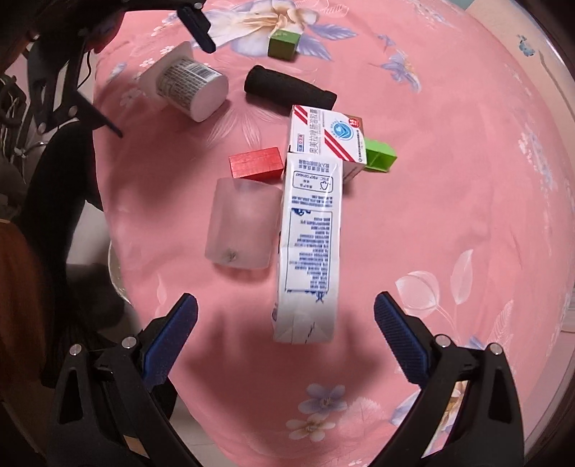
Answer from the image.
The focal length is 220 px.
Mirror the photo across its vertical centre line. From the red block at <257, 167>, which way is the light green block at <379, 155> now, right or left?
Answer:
left
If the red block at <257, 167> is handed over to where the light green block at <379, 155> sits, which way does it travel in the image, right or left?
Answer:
right
